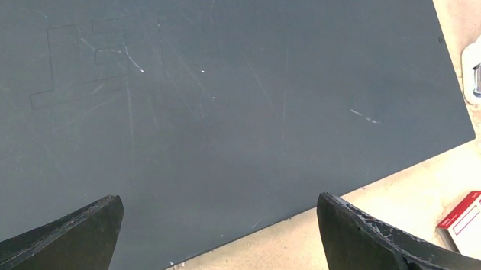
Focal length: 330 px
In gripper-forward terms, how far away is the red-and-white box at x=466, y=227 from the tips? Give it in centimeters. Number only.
8.0
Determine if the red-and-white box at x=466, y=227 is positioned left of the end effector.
No
